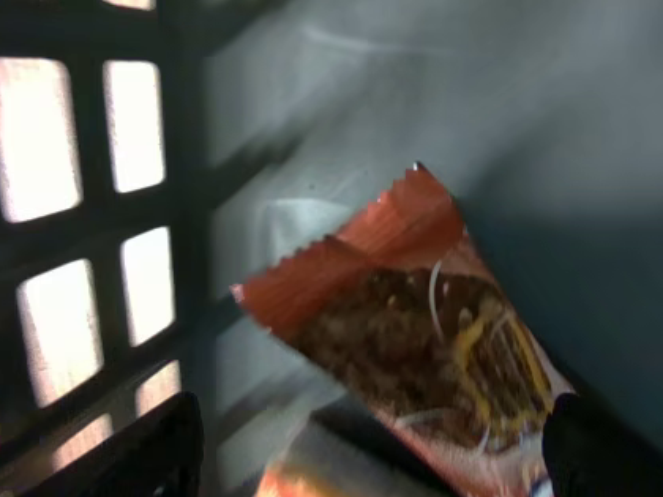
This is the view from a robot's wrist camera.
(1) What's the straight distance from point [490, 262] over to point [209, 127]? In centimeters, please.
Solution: Best guess: 7.4 centimeters.
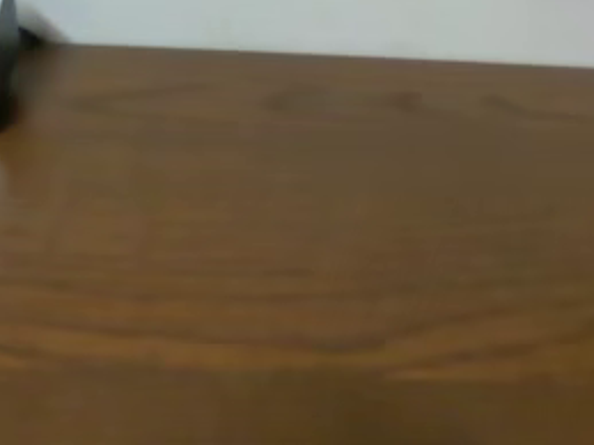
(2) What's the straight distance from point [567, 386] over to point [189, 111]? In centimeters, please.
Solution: Best guess: 30.7 centimeters.
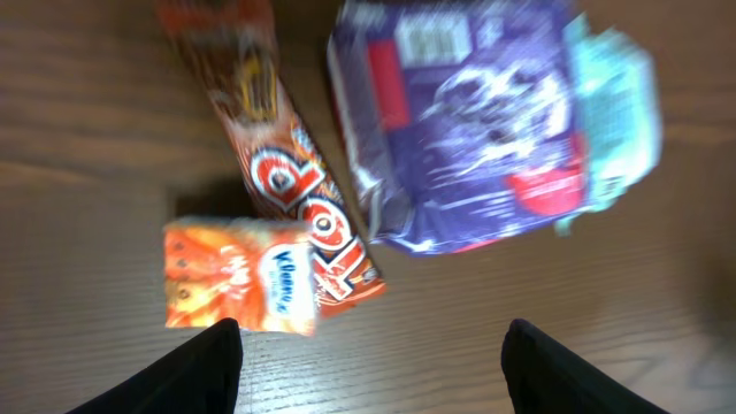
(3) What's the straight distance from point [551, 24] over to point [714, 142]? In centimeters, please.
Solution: Best guess: 24.4 centimeters.
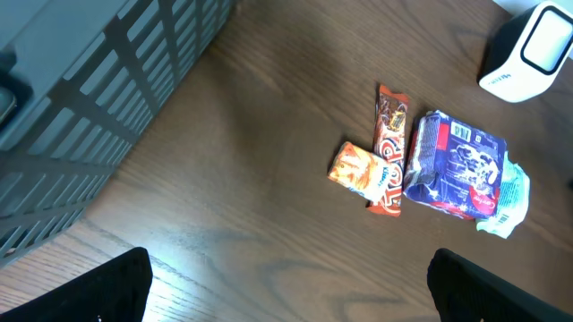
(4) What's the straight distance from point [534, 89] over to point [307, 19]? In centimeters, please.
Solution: Best guess: 36.3 centimeters.
